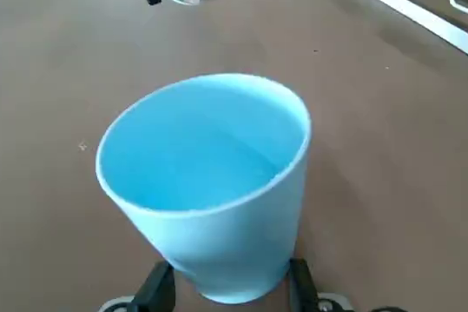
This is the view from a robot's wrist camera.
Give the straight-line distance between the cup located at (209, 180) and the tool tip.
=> about 44 millimeters
